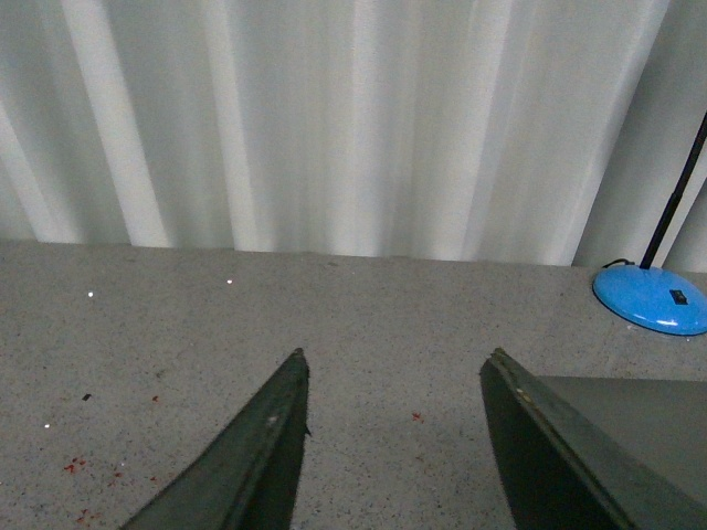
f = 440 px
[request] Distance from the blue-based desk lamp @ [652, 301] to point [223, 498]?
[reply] Roughly 61.1 cm
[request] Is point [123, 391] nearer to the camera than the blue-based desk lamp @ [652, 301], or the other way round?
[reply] Point [123, 391]
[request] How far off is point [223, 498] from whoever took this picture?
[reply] Roughly 6.0 cm
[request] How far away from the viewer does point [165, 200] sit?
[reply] Roughly 61.8 cm
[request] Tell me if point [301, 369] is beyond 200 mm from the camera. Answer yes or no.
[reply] No
